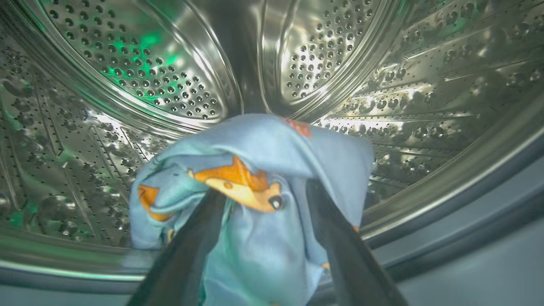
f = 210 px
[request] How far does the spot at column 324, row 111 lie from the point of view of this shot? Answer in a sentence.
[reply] Relative to the camera, the spot at column 324, row 111 sits at a depth of 0.314 meters.
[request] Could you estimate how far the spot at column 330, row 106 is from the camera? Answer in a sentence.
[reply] The spot at column 330, row 106 lies at roughly 0.310 meters from the camera.
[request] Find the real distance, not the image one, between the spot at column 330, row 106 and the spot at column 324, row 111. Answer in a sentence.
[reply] The real-world distance between the spot at column 330, row 106 and the spot at column 324, row 111 is approximately 0.011 meters.
